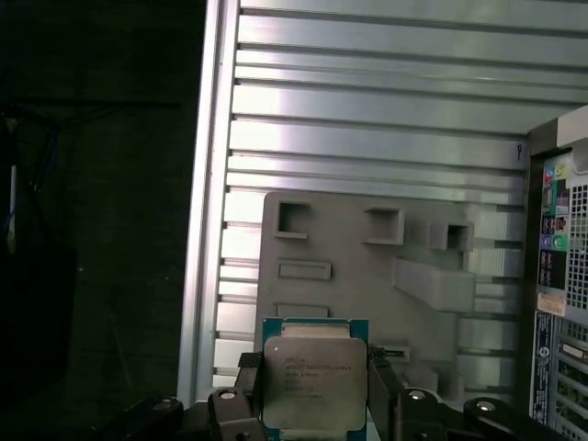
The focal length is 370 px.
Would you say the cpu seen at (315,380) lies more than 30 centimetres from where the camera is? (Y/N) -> N
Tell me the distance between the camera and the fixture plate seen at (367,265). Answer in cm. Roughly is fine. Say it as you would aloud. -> thirty-nine centimetres
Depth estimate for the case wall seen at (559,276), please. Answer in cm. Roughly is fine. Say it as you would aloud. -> thirty-five centimetres
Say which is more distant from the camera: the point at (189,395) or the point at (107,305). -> the point at (107,305)
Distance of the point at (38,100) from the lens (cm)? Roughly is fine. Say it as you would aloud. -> one hundred thirteen centimetres
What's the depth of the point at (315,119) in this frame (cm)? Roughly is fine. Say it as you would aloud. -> forty centimetres
